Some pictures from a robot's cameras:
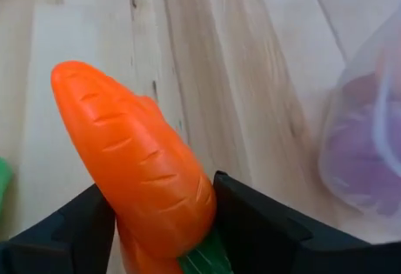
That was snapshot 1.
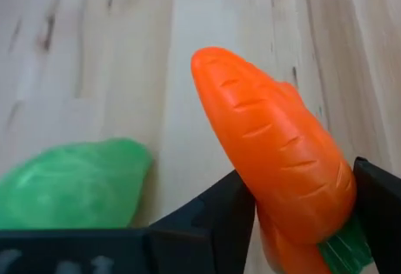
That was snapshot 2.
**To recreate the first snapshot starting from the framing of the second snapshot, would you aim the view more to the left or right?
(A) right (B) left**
A

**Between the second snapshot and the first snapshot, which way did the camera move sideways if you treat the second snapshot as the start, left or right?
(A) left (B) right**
B

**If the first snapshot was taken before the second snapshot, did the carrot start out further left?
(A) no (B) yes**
B

